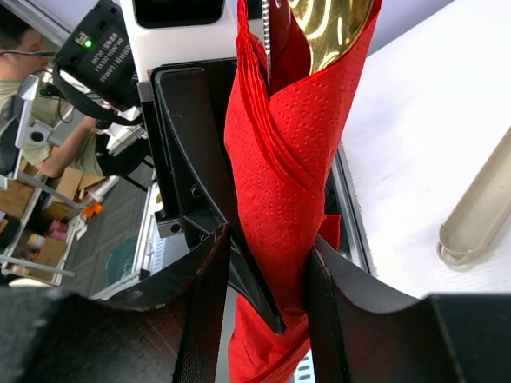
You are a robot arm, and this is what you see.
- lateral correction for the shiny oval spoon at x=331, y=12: Right
